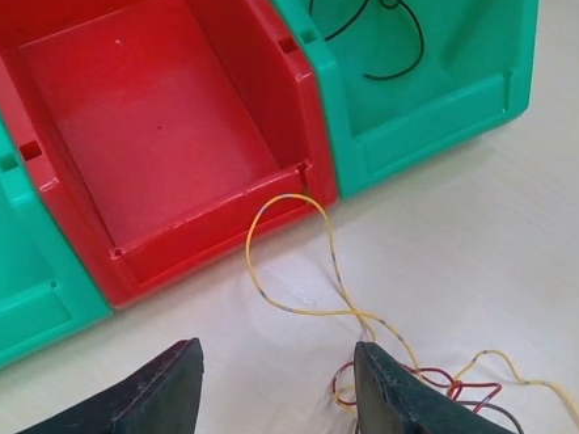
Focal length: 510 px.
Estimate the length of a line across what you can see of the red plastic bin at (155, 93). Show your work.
Real span ≈ 11.8 cm
Opposite edges: (19, 145), (278, 16)
Span in pixels = √((278 - 19)² + (145 - 16)²) = 289 px
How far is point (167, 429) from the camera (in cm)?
10.7
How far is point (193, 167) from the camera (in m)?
0.28
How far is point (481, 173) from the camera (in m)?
0.30
